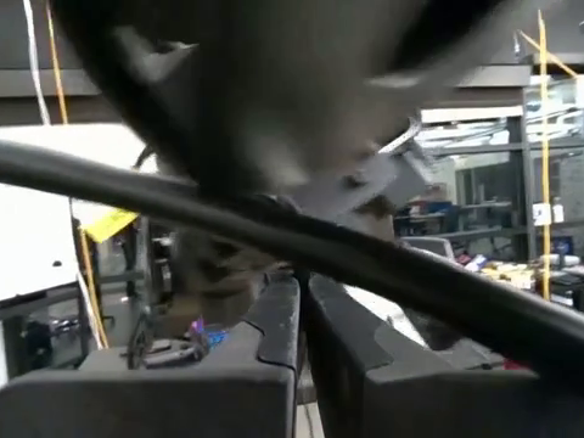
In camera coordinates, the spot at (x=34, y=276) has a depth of 265 cm.
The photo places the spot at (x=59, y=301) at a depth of 286 cm.
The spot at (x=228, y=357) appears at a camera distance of 6 cm.
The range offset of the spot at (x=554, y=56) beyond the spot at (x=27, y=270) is 119 cm.
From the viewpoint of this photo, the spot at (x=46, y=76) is 286 cm away.
